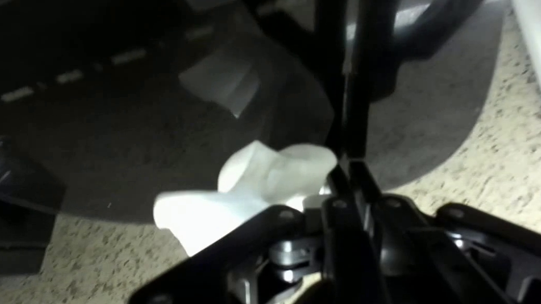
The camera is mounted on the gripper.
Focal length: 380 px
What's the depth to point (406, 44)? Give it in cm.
10.9 centimeters.

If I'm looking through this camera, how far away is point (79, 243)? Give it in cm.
33.4 centimeters.

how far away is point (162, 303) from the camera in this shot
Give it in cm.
8.5 centimeters.

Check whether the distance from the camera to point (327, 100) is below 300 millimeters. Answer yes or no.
Yes.

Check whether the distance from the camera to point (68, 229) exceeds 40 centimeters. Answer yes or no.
No.

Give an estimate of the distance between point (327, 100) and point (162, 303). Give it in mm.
83 millimeters.

